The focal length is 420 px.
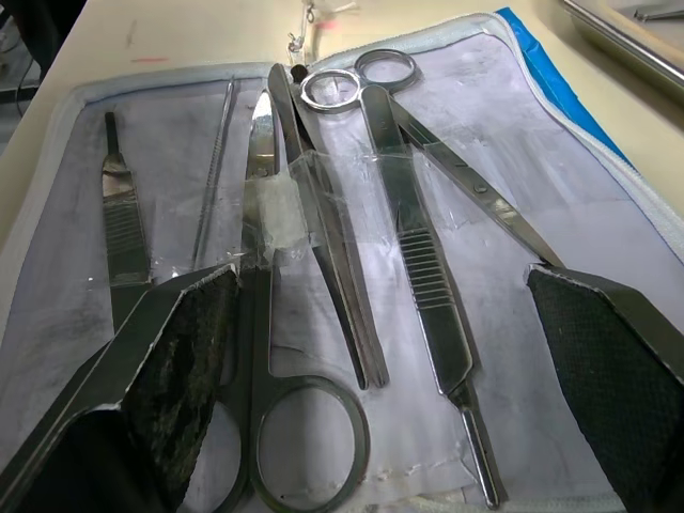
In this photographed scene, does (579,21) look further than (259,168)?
Yes

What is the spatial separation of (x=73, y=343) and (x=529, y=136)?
0.14 metres

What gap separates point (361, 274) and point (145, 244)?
58 millimetres

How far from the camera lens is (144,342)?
6.1cm

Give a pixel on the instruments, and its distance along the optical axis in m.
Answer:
[320,257], 0.107 m

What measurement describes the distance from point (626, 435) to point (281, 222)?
0.09 metres

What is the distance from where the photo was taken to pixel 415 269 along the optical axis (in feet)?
0.34

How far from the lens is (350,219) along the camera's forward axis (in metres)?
0.11

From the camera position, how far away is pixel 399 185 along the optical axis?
116mm

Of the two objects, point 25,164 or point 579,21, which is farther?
point 579,21

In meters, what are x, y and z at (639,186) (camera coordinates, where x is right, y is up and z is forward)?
(0.082, 0.019, 0.114)

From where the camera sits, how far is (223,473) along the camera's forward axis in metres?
0.08

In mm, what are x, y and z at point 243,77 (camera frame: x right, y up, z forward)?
(-37, 66, 155)

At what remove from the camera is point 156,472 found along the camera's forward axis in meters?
0.06

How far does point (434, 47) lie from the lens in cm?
16.1

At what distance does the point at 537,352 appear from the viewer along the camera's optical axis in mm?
92

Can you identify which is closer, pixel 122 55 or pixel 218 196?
pixel 218 196
